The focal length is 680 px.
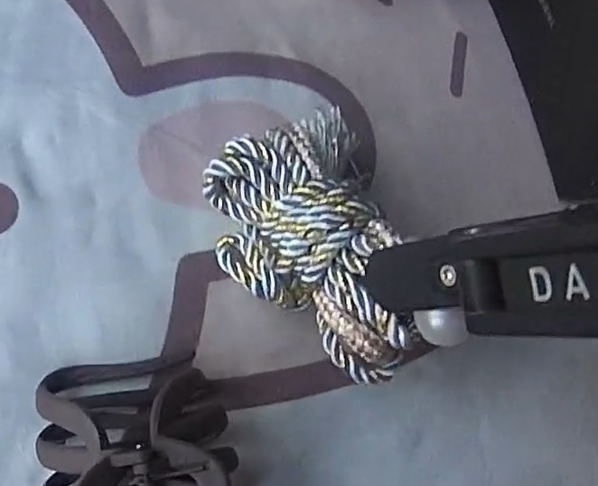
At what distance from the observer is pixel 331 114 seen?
25.2 cm

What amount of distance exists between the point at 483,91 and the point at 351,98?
7.1 centimetres

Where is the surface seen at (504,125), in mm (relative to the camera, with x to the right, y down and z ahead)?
(96, -57, 302)

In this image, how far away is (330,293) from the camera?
209 millimetres

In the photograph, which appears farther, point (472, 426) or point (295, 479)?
point (472, 426)

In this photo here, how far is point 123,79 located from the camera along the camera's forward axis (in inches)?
9.64

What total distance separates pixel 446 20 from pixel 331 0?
0.059 meters

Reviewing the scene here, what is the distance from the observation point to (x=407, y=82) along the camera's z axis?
288mm

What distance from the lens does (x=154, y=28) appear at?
25.5cm

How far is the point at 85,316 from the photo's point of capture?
21.9 cm

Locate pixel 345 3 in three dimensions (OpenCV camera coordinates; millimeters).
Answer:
(25, -107, 289)

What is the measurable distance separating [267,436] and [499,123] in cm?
17.8

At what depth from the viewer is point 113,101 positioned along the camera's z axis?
0.792 feet

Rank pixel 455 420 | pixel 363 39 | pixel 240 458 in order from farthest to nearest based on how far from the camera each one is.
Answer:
pixel 363 39
pixel 455 420
pixel 240 458

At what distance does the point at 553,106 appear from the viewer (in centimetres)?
29.1

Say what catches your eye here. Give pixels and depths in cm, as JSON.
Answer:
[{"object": "black box", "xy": [552, 11], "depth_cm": 28.4}]

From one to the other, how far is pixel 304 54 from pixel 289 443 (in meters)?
0.155

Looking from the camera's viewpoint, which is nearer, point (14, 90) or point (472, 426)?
point (14, 90)
